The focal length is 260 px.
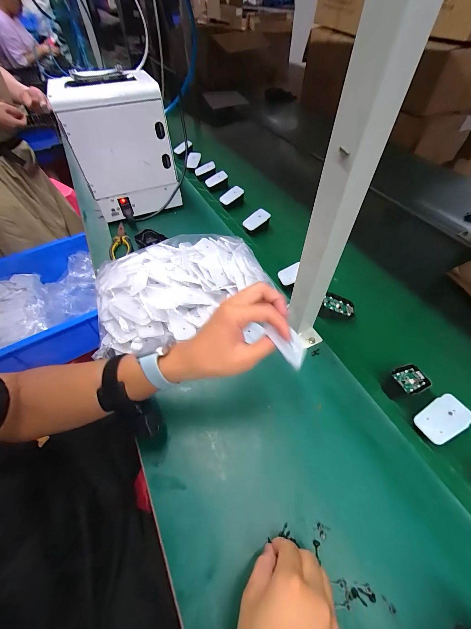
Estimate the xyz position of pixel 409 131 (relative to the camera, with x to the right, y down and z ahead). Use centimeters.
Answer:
(78.0, -81.8, 115.3)

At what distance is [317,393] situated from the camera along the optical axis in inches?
16.55

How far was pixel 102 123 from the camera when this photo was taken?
54.8cm

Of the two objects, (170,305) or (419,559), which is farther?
(170,305)

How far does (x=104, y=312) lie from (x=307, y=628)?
461mm

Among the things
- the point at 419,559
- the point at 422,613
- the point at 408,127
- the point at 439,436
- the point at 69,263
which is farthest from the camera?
the point at 408,127

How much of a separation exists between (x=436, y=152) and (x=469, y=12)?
0.467 metres

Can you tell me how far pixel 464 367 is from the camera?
17.59 inches

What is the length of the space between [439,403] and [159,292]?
470 millimetres

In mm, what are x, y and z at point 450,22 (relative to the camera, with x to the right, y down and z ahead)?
(792, -1076, 951)

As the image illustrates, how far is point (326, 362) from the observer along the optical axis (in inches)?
17.37

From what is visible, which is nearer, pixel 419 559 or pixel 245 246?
pixel 419 559

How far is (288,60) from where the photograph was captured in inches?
77.76

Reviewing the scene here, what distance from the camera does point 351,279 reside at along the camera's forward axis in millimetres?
566

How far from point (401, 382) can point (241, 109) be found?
5.586 ft

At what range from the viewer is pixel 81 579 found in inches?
12.42

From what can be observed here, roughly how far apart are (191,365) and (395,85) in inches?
12.31

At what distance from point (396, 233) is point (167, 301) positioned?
695 mm

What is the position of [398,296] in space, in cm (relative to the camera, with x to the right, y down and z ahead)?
(33.8, -3.8, 53.4)

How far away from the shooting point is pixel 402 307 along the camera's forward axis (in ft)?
1.707

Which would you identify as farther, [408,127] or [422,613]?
[408,127]

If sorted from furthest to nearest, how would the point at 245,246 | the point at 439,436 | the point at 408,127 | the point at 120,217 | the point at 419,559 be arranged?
the point at 408,127, the point at 120,217, the point at 245,246, the point at 439,436, the point at 419,559

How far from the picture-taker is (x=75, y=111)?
51.6cm
